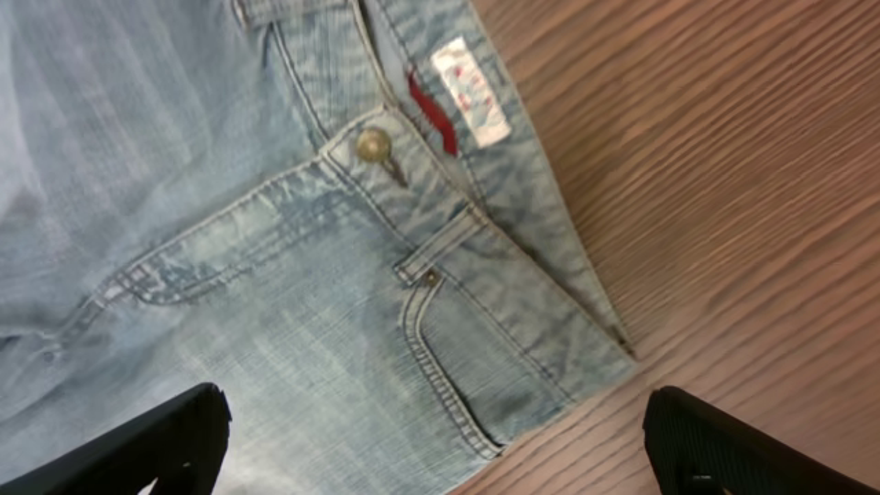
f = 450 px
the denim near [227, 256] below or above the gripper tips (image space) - Above
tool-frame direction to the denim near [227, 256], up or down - Down
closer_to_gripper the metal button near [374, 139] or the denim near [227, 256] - The metal button
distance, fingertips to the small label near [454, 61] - 179 mm
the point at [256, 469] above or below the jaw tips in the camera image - Below
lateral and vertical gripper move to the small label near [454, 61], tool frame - Right by 8 mm; up by 63 mm
